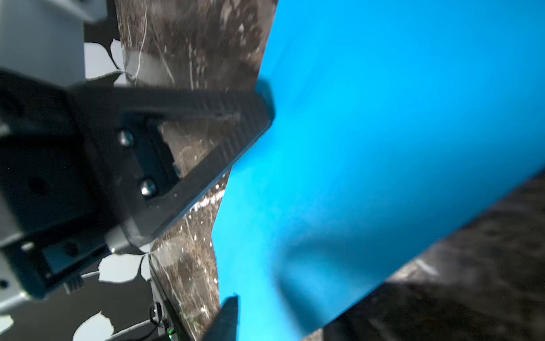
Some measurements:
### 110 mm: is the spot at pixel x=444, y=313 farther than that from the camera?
No

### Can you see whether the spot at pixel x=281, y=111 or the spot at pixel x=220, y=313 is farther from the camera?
Farther: the spot at pixel x=281, y=111

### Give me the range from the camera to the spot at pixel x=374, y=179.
Roughly 73 mm from the viewpoint.

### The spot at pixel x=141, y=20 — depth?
It's about 319 mm away.

